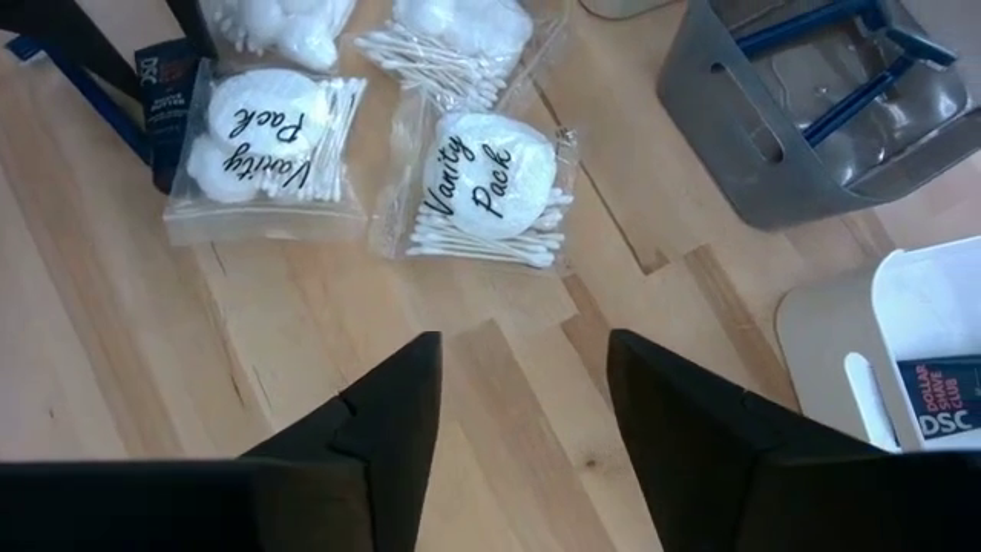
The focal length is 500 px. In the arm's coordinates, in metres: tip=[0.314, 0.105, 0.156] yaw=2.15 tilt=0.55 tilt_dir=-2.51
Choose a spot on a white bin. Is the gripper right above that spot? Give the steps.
White bin: at (935, 331)
Where the gripper would land: (517, 365)
Error right in the image ≈ 0.236 m
Error up in the image ≈ 0.019 m
Image right, in the arm's axes = (cos(yaw), sin(yaw)) = (cos(2.15), sin(2.15)) = (-0.547, 0.837)
Image up, in the arm's axes = (-sin(yaw), cos(yaw)) = (-0.837, -0.547)
Move = error right · image right + error up · image up = 0.236 · (-0.547, 0.837) + 0.019 · (-0.837, -0.547) = (-0.145, 0.187) m
Goal = tip + move = (0.314, 0.105) + (-0.145, 0.187) = (0.169, 0.292) m
Length of the move = √((-0.145)² + 0.187²) = 0.237 m
Lined up (within 0.02 m)? 0.237 ≥ 0.02, so no
